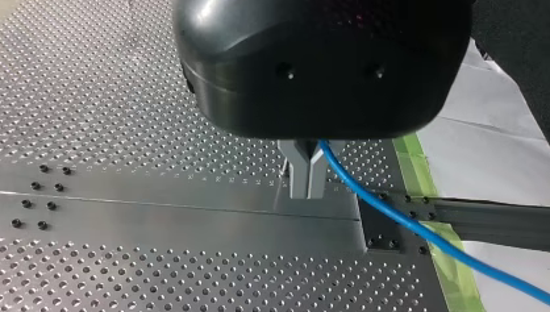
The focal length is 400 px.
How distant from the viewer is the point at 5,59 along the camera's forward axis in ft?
2.308

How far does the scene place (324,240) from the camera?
0.543 metres

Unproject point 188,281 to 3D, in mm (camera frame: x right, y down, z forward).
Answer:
(-103, 150, 475)

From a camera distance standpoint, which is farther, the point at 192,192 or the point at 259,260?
the point at 192,192

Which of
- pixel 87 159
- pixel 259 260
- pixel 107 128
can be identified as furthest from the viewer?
pixel 107 128

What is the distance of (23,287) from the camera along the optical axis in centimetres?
44.3

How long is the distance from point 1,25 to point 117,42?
21.8 centimetres

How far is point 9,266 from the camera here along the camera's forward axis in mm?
458

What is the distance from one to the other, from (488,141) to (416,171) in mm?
199

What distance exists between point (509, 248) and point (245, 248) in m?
0.384

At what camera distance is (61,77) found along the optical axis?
0.693 metres

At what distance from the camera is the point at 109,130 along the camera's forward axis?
62.4 cm

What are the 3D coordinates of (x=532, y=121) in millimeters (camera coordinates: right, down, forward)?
(531, -70, 826)

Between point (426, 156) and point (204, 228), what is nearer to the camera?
point (204, 228)

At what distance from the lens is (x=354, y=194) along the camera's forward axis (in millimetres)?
607

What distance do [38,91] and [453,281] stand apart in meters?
0.692

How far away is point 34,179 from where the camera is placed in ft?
1.781
